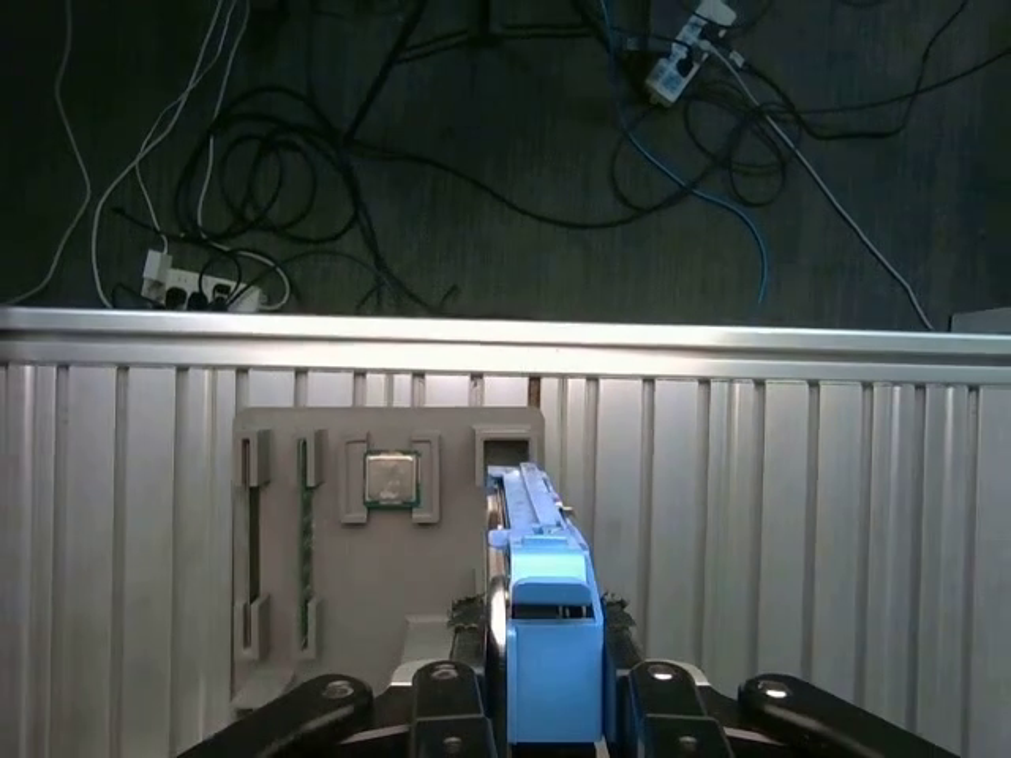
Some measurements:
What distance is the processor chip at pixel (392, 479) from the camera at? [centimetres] It's roughly 40.6 cm from the lens.
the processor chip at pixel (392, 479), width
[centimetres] Maybe 3.4 cm.
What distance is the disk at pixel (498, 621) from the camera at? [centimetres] Its depth is about 13.6 cm.
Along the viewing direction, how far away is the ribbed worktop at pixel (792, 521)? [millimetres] Somewhere near 440 mm.
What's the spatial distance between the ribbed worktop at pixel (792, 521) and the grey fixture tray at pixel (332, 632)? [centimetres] Straight line: 32.7 cm.
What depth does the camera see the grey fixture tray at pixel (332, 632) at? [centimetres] It's 41.8 cm away.
